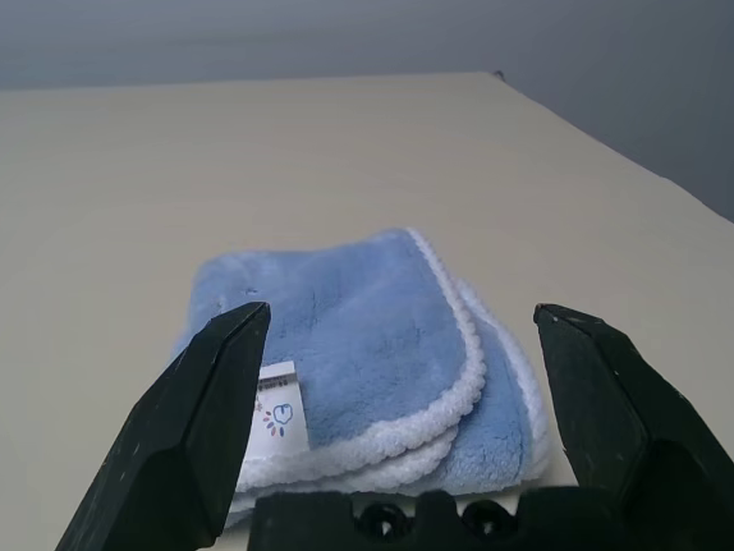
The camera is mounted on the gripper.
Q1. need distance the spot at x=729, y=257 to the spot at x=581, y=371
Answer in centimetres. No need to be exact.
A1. Roughly 30 centimetres

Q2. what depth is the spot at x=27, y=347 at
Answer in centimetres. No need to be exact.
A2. Roughly 25 centimetres

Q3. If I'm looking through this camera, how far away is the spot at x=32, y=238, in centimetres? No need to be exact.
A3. Roughly 36 centimetres

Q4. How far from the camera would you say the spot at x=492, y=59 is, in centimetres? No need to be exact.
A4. Roughly 95 centimetres

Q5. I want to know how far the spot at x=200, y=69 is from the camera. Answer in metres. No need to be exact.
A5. Roughly 0.86 metres

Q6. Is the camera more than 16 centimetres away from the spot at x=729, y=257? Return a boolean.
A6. True

